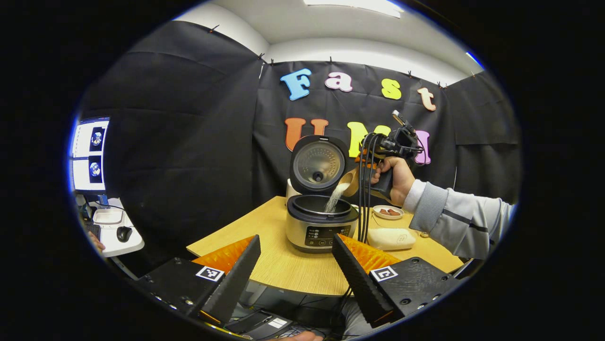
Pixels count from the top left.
Determine whether the silver rice cooker at 321,229 is located at a distance greater than 32 in from the camera. Yes or no?
Answer: No
I'd like the distance from the camera to the spot at 338,62. In inches, please.
Answer: 37 in
At what distance from the camera does the spot at 369,163 appear? In inches, please.
Answer: 12 in
How far off is the spot at 222,108 from whoever took this picture? In inches, please.
Answer: 30 in
In terms of distance from the camera, does the spot at 309,110 exceed the spot at 317,149? Yes or no?
Answer: Yes
Along the viewing direction, how far away is the spot at 258,148? In inches, please.
Answer: 40 in
Is the spot at 262,114 at less than 20 in from the camera? Yes or no?
Answer: No
